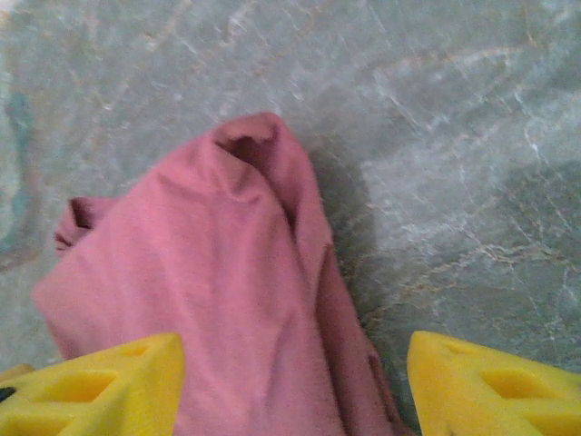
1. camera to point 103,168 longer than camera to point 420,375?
yes
